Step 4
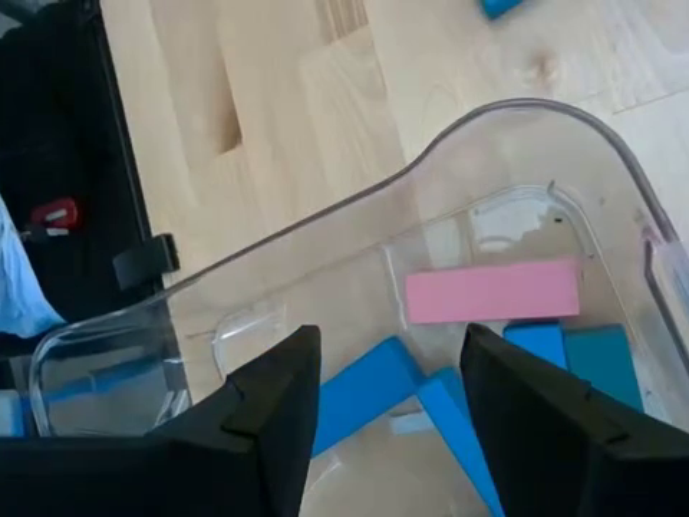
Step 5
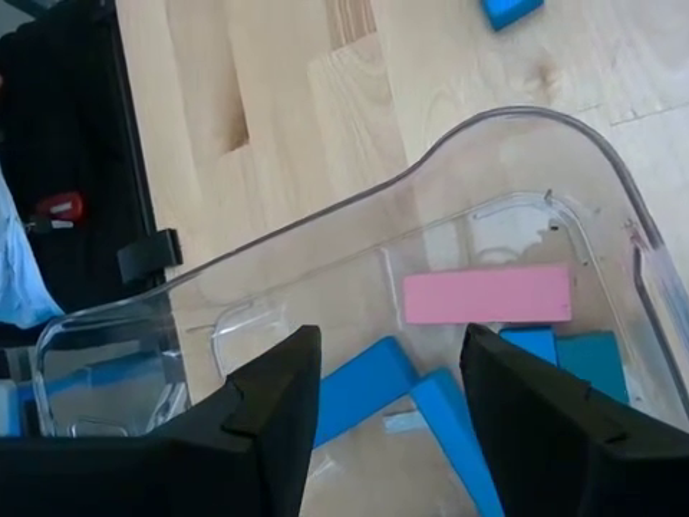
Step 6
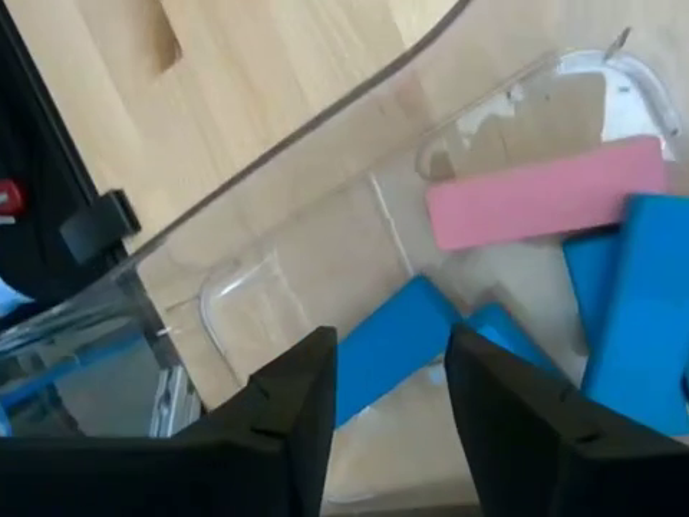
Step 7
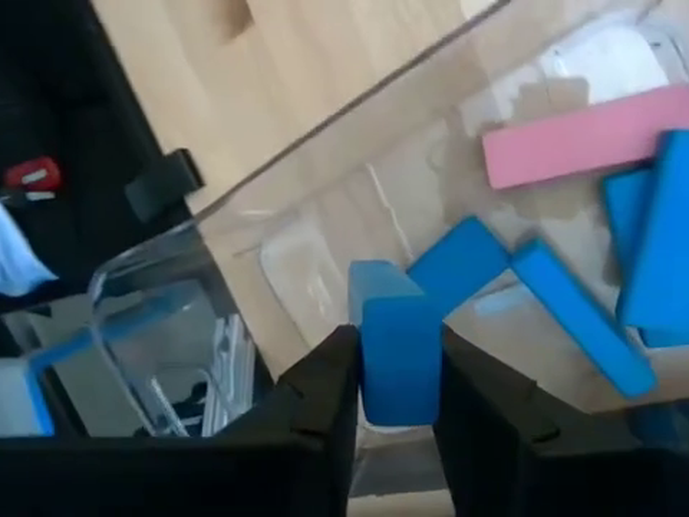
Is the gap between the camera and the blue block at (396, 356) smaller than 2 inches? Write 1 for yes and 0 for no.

0

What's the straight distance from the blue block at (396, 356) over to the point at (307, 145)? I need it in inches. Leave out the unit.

7.1

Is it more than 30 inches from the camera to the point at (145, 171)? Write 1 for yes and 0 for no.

0

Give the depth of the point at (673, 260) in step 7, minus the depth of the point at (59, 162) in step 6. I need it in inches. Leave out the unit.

-3.8

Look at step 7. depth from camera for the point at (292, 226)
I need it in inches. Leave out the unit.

10.4

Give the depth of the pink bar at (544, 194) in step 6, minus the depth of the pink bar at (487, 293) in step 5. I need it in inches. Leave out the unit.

-2.2

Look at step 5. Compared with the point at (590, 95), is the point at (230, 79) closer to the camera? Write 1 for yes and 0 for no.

0

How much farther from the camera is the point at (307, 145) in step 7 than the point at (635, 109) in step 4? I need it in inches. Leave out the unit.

2.2

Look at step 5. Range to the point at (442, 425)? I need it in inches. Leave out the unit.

8.4

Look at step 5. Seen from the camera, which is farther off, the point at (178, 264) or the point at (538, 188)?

point at (178, 264)

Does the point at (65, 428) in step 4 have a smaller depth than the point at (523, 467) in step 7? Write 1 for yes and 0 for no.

0

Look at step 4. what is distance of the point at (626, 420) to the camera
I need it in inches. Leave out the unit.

2.5

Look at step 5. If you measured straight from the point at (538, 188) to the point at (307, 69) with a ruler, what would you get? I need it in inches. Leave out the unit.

5.7

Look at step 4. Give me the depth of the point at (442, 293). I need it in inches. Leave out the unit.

8.5

